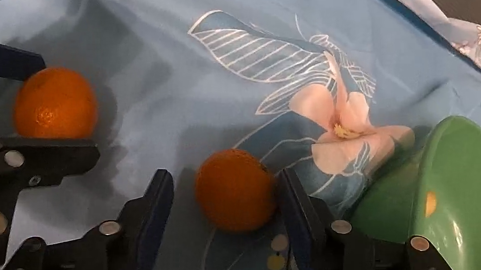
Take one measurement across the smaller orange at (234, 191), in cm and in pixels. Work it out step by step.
True span ≈ 3.8 cm
Opposite edges: (232, 148), (237, 232)
Span in pixels = √((237 - 232)² + (232 - 148)²) = 84 px
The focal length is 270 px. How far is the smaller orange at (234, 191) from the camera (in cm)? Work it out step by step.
Depth = focal length · true span / span in pixels = 270 · 3.8 / 84 = 12.2 cm
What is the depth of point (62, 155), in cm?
9.3
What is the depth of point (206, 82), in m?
0.170
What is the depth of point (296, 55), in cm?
17.5
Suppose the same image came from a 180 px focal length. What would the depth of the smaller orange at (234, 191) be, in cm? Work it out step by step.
Depth = focal length · true span / span in pixels = 180 · 3.8 / 84 = 8.1 cm
